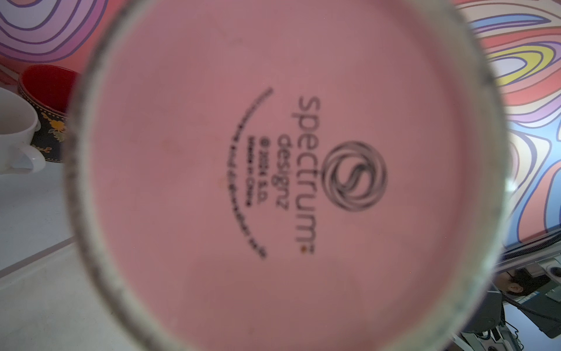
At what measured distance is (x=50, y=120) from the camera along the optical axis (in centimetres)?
28.9

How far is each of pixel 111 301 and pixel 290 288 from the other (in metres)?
0.05

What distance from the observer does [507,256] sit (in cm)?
56.2

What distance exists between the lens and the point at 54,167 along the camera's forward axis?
337 mm

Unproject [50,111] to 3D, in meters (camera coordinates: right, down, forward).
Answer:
(-0.333, -0.081, 0.282)

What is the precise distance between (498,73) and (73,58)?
0.97 metres

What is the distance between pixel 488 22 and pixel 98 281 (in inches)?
30.32

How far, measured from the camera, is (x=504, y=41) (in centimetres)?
46.5

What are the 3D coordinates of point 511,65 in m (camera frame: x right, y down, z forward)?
(0.552, -0.239, 0.471)

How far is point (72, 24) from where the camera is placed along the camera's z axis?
0.37 m

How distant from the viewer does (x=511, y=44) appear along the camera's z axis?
0.46 m

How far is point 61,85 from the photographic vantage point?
13.29 inches

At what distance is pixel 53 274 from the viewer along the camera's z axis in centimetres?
27.0

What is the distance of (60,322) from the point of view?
0.827ft

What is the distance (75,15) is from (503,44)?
923 millimetres

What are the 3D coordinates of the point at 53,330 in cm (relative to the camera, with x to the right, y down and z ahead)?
(-28.6, 18.4, 24.5)
